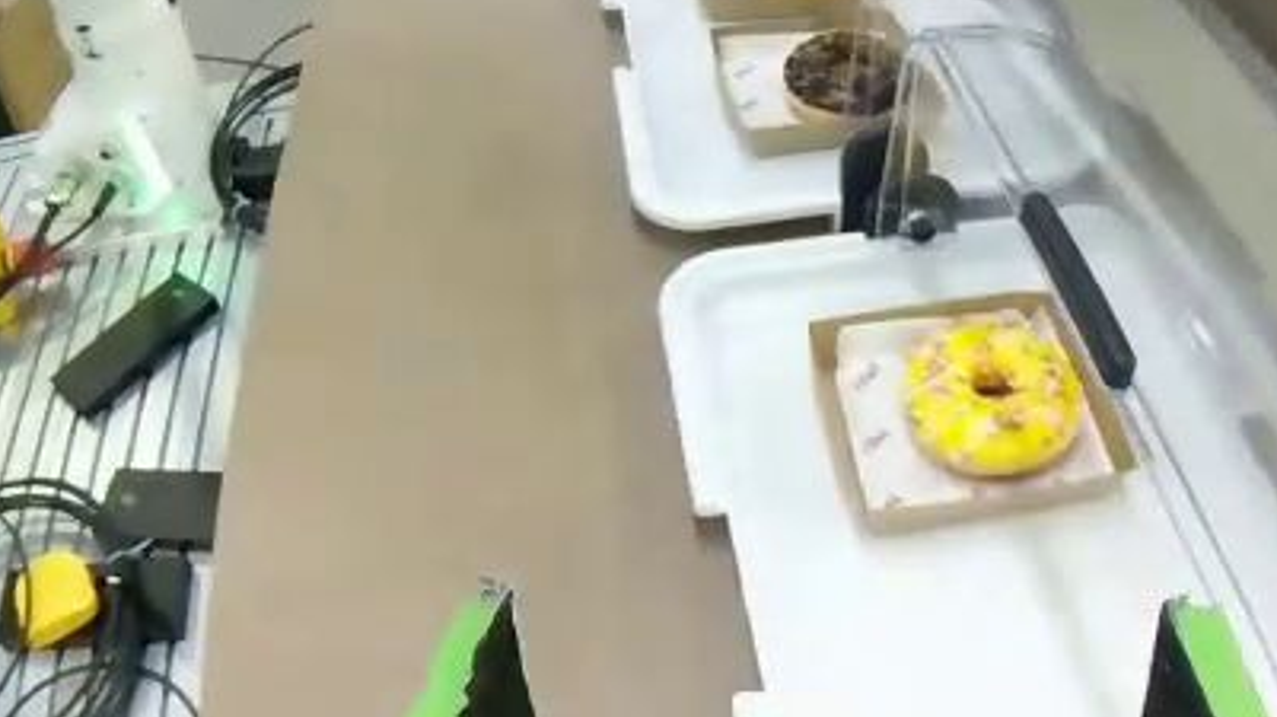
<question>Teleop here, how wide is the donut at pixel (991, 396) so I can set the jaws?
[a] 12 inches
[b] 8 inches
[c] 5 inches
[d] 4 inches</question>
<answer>d</answer>
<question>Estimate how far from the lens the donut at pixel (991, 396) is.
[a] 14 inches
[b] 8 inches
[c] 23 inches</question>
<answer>c</answer>
